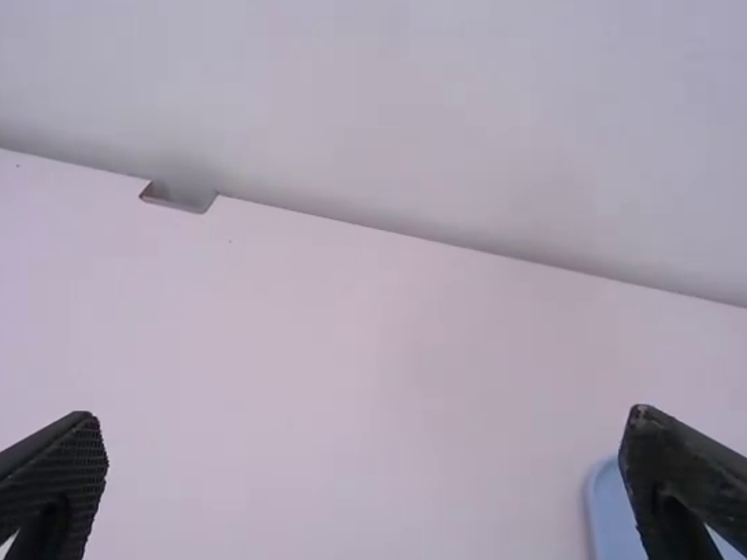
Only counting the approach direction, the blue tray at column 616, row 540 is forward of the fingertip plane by 127 millimeters.
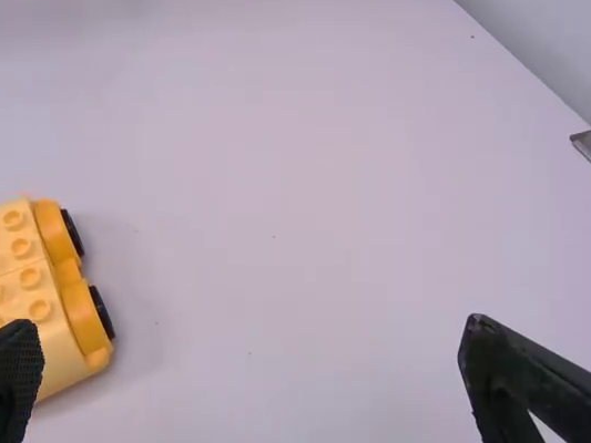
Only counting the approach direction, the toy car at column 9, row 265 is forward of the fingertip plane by 81 millimeters.
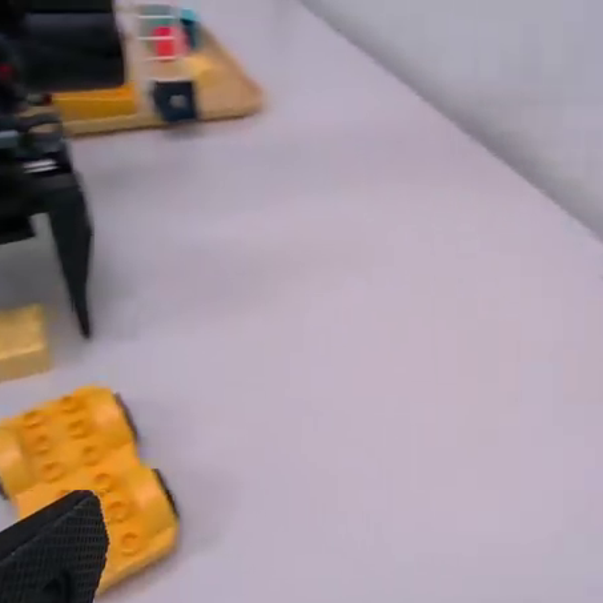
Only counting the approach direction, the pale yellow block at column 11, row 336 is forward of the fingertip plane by 177 millimeters.
